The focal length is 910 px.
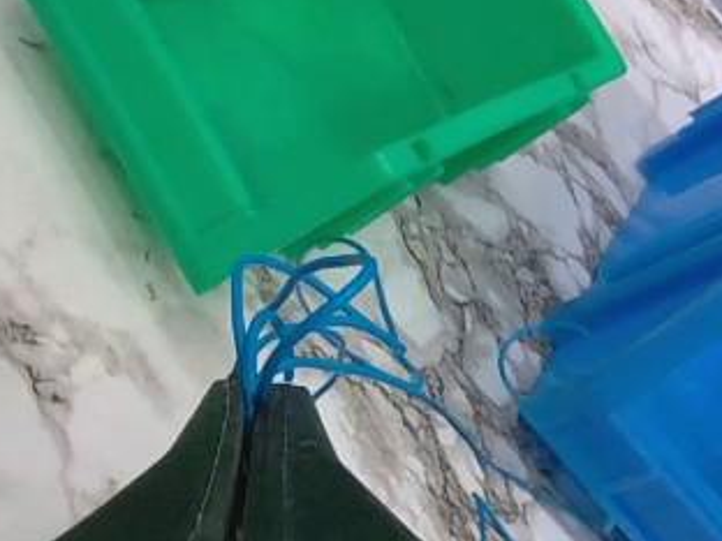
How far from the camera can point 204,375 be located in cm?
28.5

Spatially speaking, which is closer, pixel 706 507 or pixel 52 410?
pixel 52 410

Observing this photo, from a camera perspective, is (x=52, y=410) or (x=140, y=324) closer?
(x=52, y=410)

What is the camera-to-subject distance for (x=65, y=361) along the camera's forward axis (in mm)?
260

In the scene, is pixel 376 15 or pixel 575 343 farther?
pixel 376 15

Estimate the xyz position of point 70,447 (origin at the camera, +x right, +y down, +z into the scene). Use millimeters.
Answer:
(-83, 50, 252)

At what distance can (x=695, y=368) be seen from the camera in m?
0.430

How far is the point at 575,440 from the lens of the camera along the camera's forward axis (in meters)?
0.320

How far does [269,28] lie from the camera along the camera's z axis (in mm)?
353

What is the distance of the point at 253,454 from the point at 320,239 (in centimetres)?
18.2

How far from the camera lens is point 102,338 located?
27.0 centimetres

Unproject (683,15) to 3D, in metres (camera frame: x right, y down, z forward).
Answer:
(0.194, -0.154, 0.564)

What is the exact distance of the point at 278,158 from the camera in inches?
13.08

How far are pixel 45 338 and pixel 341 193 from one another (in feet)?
0.315

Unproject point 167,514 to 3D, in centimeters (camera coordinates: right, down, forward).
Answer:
(-1.9, 2.4, 8.7)

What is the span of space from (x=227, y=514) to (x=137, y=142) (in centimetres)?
19.2

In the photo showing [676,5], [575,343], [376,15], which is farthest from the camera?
[676,5]

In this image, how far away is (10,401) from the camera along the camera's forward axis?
0.247 meters

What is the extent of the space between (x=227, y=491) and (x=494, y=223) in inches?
12.11

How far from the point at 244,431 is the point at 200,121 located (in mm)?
162

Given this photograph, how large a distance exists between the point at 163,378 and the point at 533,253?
188 millimetres

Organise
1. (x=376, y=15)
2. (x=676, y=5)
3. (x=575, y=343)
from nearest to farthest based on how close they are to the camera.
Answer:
(x=575, y=343)
(x=376, y=15)
(x=676, y=5)

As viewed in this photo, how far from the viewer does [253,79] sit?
0.339 metres
